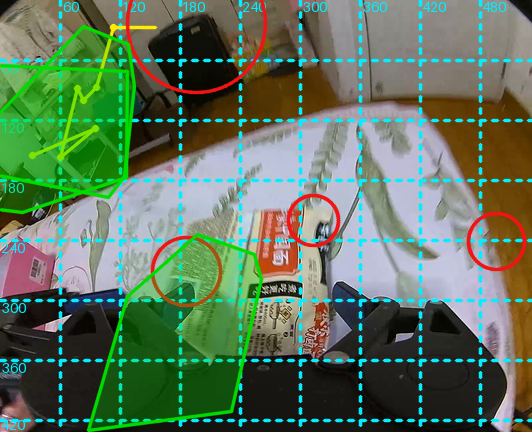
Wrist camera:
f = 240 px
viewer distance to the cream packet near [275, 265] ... 181 millimeters
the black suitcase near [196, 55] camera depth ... 1061 millimeters
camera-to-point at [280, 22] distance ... 1096 millimeters
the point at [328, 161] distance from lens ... 267 millimeters
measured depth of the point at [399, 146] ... 252 millimeters
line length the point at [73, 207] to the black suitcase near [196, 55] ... 1071 millimeters
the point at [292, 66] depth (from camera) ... 1269 millimeters
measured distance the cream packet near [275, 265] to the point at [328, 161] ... 150 millimeters
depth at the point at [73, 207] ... 459 millimeters
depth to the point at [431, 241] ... 186 millimeters
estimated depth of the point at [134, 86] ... 1126 millimeters
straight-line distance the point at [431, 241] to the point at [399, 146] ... 128 millimeters
